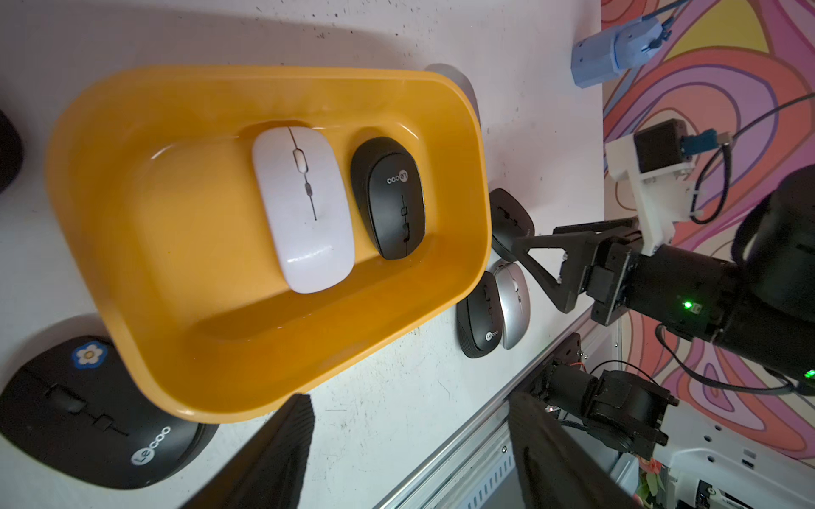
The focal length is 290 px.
Does a tool sliding straight from the flower-sticker mouse at (89, 356) to the black mouse at (386, 184) move toward the image's left edge?
Answer:
No
Would the flower-sticker mouse at (89, 356) appear on the left or right if this photo were shown unmirrored?
Answer:
Left
Zoomed in at the top of this image and scrolling down, which of the flower-sticker mouse at (89, 356) or the black mouse at (386, 184) comes into view first?
Answer:
The black mouse
Looking from the bottom of the picture upward, is the black mouse at (386, 184) seen later than the flower-sticker mouse at (89, 356)?
Answer:
Yes
